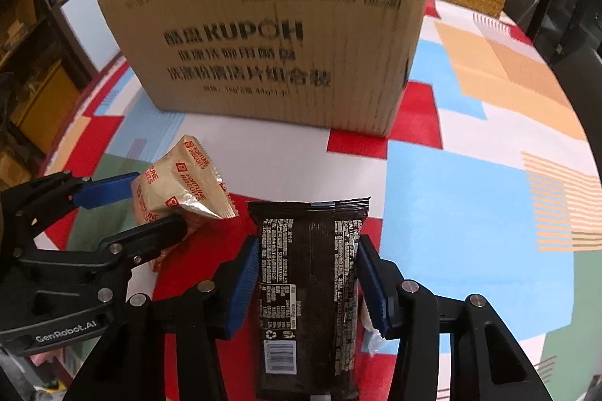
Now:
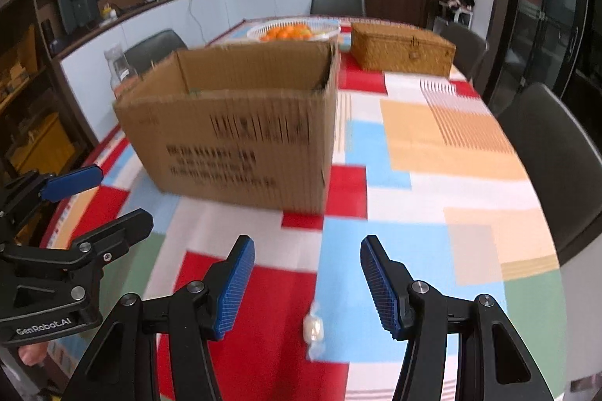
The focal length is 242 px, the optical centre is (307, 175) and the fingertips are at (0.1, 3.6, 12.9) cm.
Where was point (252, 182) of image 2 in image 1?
[292, 78]
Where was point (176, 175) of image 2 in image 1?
[178, 80]
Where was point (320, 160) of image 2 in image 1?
[410, 39]
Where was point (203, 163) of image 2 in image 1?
[217, 51]
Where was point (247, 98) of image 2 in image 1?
out of view
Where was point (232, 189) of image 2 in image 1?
[257, 93]
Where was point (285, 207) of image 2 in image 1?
[335, 123]
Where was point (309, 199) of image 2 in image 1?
[377, 108]
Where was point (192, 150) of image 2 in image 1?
[202, 32]
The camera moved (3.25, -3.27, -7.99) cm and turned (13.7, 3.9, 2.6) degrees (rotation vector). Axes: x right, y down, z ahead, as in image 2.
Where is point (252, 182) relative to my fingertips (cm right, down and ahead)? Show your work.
Match in image 1: (292, 78)
Lens distortion: too large to triangulate
Estimated depth ≈ 24.0 cm
Right of the camera = (x - centre x) · depth / focal length = (252 - 307) · 24.0 / 242 = -5.5 cm
Down from the camera = (y - centre y) · depth / focal length = (182 - 175) · 24.0 / 242 = 0.7 cm
Offset = (right, down, depth) - fingertips = (-5.5, 0.7, 24.0) - (0.1, 3.6, 12.9) = (-5.6, -2.9, 11.1) cm
Between the fingers? no
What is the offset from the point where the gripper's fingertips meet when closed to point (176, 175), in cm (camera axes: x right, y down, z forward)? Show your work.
Match in image 1: (178, 80)
Lens distortion: too large to triangulate
Estimated depth ≈ 25.5 cm
Right of the camera ≈ -15.4 cm
Down from the camera ≈ 0.0 cm
Offset = (right, down, depth) - fingertips = (-15.4, 0.0, 25.5) - (0.1, 3.6, 12.9) = (-15.5, -3.6, 12.6) cm
Between the fingers? no
